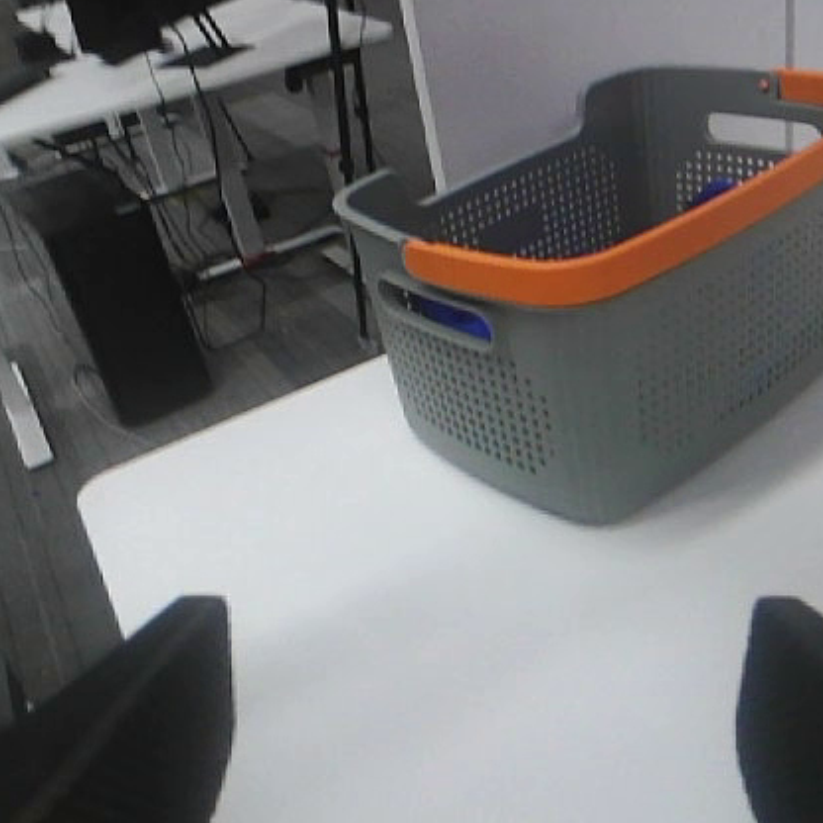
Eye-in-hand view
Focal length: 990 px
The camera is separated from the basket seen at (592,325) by five hundred forty-eight millimetres.
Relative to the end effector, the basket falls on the right.
